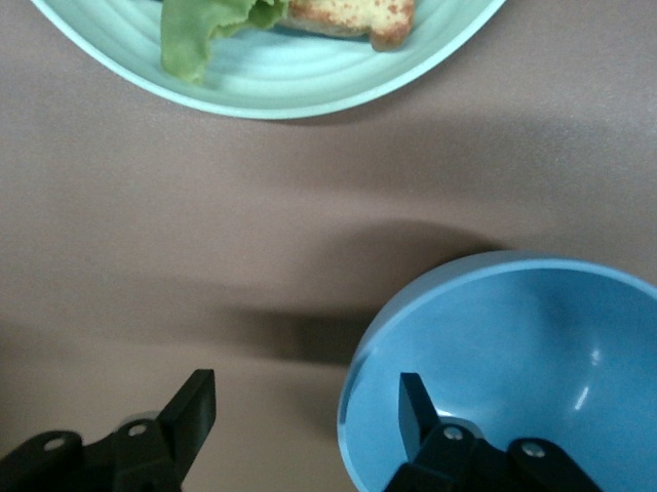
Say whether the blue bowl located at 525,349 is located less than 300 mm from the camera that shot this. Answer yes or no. yes
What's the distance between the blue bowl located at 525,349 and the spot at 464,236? about 64 mm
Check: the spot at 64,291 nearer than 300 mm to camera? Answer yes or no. yes
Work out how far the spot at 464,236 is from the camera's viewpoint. about 181 mm
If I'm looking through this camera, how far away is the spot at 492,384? about 199 mm
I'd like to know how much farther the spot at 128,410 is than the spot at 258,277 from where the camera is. about 30 mm
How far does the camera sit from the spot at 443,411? about 203 mm
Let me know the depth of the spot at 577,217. about 176 mm
